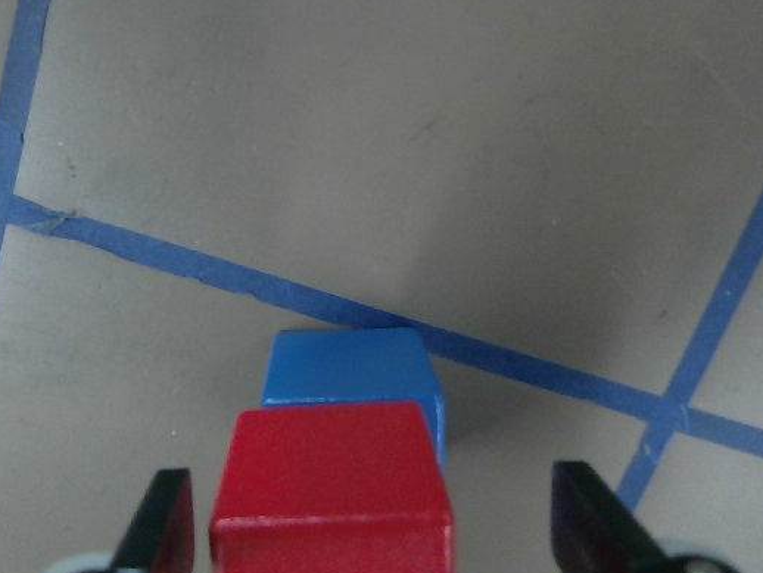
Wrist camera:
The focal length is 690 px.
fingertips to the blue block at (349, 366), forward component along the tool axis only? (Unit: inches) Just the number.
1.6

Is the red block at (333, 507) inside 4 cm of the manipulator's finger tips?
yes

